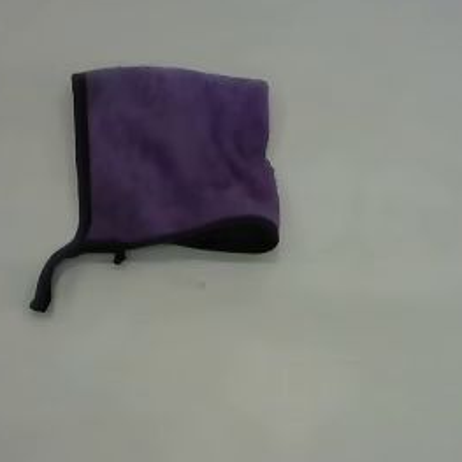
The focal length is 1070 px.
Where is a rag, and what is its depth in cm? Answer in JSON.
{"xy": [173, 162], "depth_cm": 57.7}
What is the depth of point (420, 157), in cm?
60.2
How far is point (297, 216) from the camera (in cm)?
57.9
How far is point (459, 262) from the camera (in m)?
0.568
